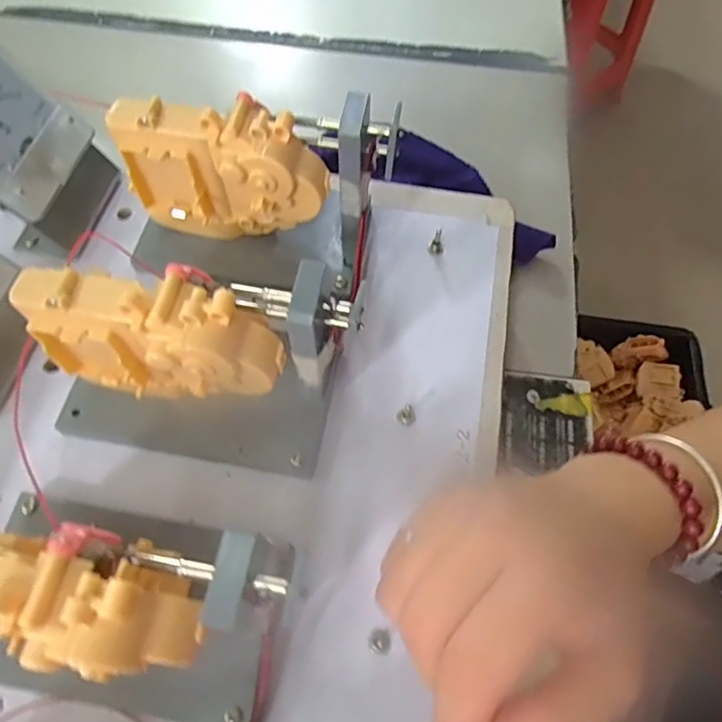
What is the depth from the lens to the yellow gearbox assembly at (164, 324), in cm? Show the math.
Opposite edges: (27, 331), (275, 333)
Real size across the line of sight ≈ 10.1 cm
Size in pixels = √((275 − 27)² + (333 − 331)²) = 248 px
Focal length ≈ 550 px
Depth = focal length × real size / size in pixels = 550 × 10.1 / 248 = 22.4 cm
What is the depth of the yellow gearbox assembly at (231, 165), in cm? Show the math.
Opposite edges: (128, 175), (325, 166)
Real size across the line of sight ≈ 9.6 cm
Size in pixels = √((325 − 128)² + (175 − 166)²) = 197 px
Depth = focal length × real size / size in pixels = 550 × 9.6 / 197 = 26.8 cm
